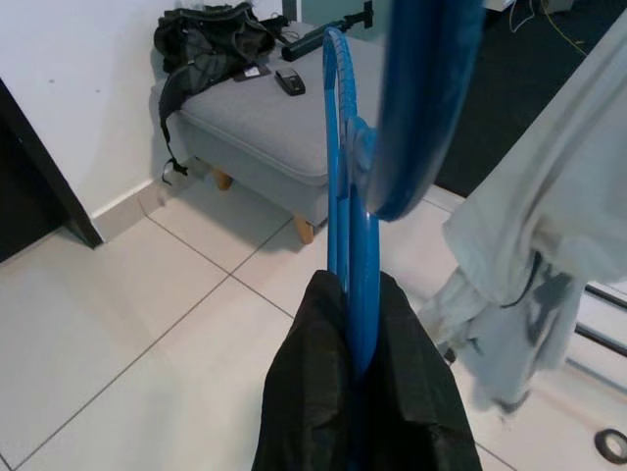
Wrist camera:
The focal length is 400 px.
Operator: Can you tell me whether point x=310, y=308 or point x=31, y=286 is closer to the camera?
Robot: point x=310, y=308
Operator: What's the as-the-crow-flies distance from point x=203, y=182 to point x=31, y=286?
Robot: 511 mm
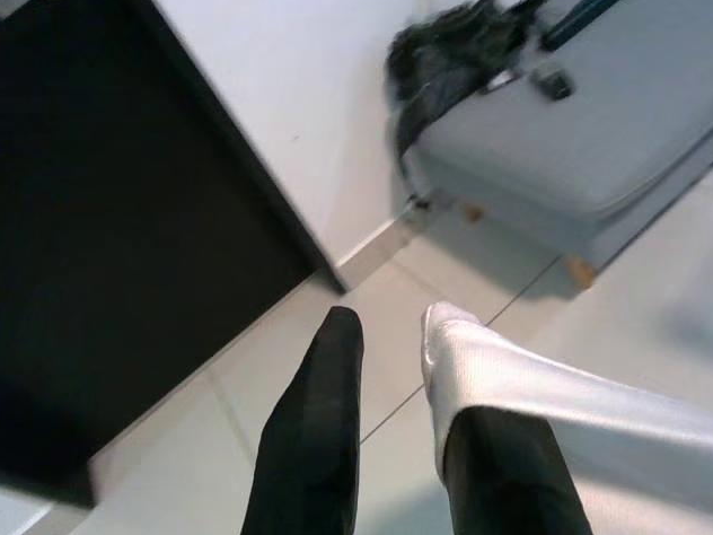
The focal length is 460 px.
Operator: Can you tell me whether point x=249, y=37 or point x=521, y=294 is closer to the camera?
Robot: point x=249, y=37
Operator: What's the as-the-crow-flies distance from point x=249, y=37 to point x=521, y=294?
Robot: 717 mm
